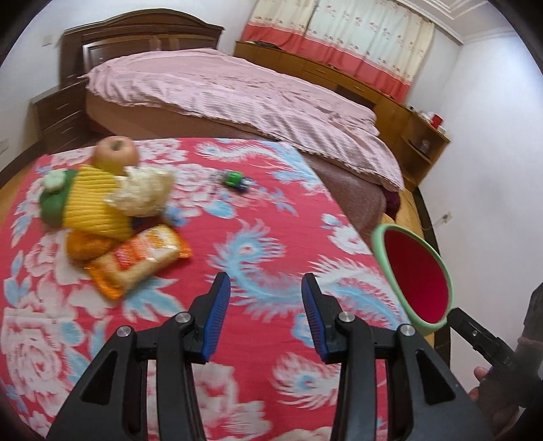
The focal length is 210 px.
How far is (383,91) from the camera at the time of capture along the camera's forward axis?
2.227 m

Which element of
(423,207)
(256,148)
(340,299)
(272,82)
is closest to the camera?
(340,299)

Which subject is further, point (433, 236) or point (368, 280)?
point (433, 236)

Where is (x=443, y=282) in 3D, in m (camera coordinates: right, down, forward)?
(0.390, 0.129, 0.332)

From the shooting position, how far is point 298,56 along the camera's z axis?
2.189m

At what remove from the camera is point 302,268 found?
0.228 metres

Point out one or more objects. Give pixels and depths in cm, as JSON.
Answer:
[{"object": "apple", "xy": [116, 153], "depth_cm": 18.7}, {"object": "yellow corn toy", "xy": [90, 207], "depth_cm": 14.4}, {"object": "table", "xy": [258, 217], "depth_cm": 26.1}]

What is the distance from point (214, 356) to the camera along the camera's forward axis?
0.470 ft

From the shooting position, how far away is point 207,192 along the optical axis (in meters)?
0.264

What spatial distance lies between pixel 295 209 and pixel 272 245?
0.078 m

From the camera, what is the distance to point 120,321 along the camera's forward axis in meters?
0.133

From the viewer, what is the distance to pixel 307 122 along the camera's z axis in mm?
691

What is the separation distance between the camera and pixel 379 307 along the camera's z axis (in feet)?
0.710

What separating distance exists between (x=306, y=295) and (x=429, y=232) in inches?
74.26

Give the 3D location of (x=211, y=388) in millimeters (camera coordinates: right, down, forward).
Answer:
(-45, 130, 124)

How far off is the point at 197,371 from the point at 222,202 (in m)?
0.196

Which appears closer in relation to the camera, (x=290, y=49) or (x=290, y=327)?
(x=290, y=327)

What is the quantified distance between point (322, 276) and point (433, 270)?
35.6 cm
